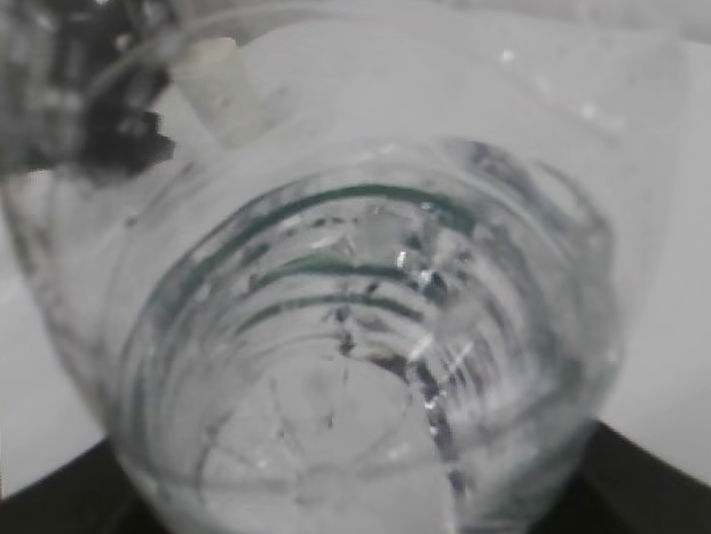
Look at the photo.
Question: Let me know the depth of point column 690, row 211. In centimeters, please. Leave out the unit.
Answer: 30.8

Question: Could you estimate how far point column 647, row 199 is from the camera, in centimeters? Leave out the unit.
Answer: 32.4

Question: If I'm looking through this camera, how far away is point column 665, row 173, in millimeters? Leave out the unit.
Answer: 336

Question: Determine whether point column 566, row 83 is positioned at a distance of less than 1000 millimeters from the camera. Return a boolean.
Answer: true

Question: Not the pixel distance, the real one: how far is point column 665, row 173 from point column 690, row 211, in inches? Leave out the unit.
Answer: 1.5

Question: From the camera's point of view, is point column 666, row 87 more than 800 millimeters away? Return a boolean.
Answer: false

